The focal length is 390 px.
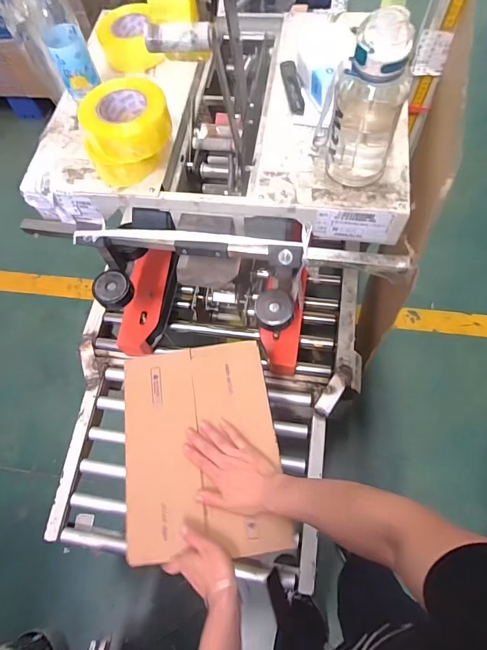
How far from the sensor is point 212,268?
0.756 m

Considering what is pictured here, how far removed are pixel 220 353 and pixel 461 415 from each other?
1127 millimetres

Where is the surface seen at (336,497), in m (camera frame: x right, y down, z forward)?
(0.109, 0.203, 0.464)

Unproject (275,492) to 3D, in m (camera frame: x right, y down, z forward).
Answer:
(0.045, 0.236, 0.555)

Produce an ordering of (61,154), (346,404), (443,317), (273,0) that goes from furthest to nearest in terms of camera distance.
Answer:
(443,317) → (346,404) → (273,0) → (61,154)

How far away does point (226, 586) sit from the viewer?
1.696 feet

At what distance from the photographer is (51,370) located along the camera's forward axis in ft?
5.048

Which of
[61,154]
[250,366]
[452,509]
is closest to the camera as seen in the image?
[250,366]

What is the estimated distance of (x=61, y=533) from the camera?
866 mm

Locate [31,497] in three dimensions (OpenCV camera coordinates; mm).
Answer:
(-730, 592, 1357)

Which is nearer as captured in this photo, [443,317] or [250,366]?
[250,366]

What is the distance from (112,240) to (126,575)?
105.3cm

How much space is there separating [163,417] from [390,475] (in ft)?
3.188

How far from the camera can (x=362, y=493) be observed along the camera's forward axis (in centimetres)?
43.2

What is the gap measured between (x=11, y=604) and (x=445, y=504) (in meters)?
1.412

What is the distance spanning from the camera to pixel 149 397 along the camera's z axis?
67.7 centimetres

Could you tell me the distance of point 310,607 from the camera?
44.28 inches

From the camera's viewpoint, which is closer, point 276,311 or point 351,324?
point 276,311

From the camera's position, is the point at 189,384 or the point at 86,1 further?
the point at 86,1

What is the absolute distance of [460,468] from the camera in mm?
1348

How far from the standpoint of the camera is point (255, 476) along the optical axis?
582 millimetres

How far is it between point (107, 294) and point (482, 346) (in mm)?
1352

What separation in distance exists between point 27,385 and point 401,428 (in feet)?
4.585
